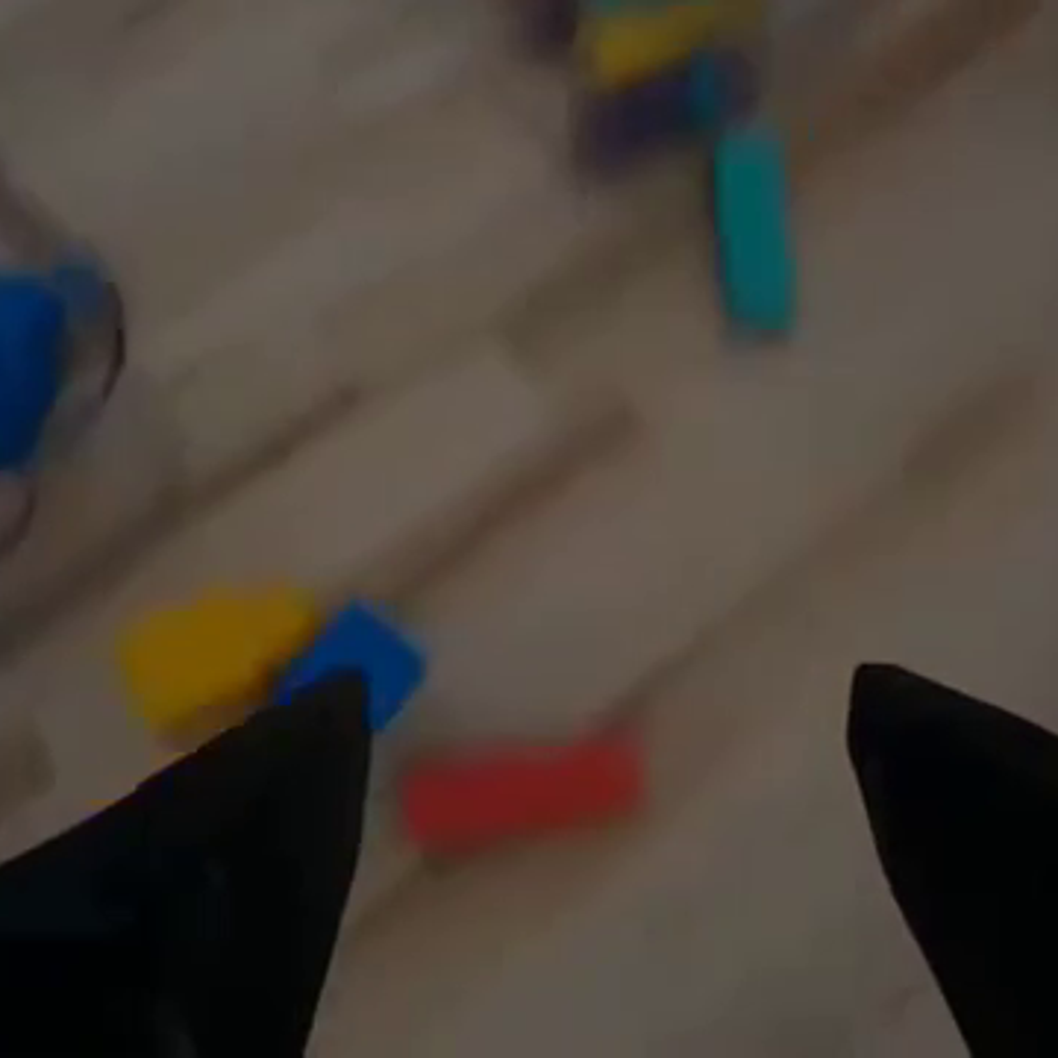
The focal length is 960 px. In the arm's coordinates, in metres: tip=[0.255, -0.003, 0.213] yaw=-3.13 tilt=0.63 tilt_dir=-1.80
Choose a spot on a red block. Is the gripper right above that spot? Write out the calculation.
Red block: at (483, 797)
Going straight down, the gripper lands at: (460, 760)
Offset right in the image ≈ 0.007 m
Offset up in the image ≈ -0.012 m
Image right, in the arm's axes = (cos(yaw), sin(yaw)) = (cos(-3.13), sin(-3.13)) = (-1.000, -0.012)
Image up, in the arm's axes = (-sin(yaw), cos(yaw)) = (0.012, -1.000)
Move = offset right × image right + offset up × image up = 0.007 × (-1.000, -0.012) + (-0.012) × (0.012, -1.000) = (-0.007, 0.012) m
Target = tip + move = (0.255, -0.003) + (-0.007, 0.012) = (0.248, 0.009) m
Distance to move = √((-0.007)² + 0.012²) = 0.014 m
Lined up (within 0.02 m)? 0.014 < 0.02, so yes
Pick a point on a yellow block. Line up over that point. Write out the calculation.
Yellow block: at (210, 648)
Going straight down, the gripper lands at: (460, 760)
Offset right in the image ≈ -0.078 m
Offset up in the image ≈ 0.032 m
Image right, in the arm's axes = (cos(yaw), sin(yaw)) = (cos(-3.13), sin(-3.13)) = (-1.000, -0.012)
Image up, in the arm's axes = (-sin(yaw), cos(yaw)) = (0.012, -1.000)
Move = offset right × image right + offset up × image up = -0.078 × (-1.000, -0.012) + 0.032 × (0.012, -1.000) = (0.078, -0.031) m
Target = tip + move = (0.255, -0.003) + (0.078, -0.031) = (0.333, -0.034) m
Distance to move = √(0.078² + (-0.031)²) = 0.084 m
Lined up already (within 0.02 m)? 0.084 ≥ 0.02, so no
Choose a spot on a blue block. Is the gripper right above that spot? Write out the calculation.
Blue block: at (750, 157)
Going straight down, the gripper lands at: (460, 760)
Offset right in the image ≈ 0.107 m
Offset up in the image ≈ 0.226 m
Image right, in the arm's axes = (cos(yaw), sin(yaw)) = (cos(-3.13), sin(-3.13)) = (-1.000, -0.012)
Image up, in the arm's axes = (-sin(yaw), cos(yaw)) = (0.012, -1.000)
Move = offset right × image right + offset up × image up = 0.107 × (-1.000, -0.012) + 0.226 × (0.012, -1.000) = (-0.104, -0.227) m
Target = tip + move = (0.255, -0.003) + (-0.104, -0.227) = (0.151, -0.230) m
Distance to move = √((-0.104)² + (-0.227)²) = 0.250 m
Lined up (within 0.02 m)? 0.250 ≥ 0.02, so no
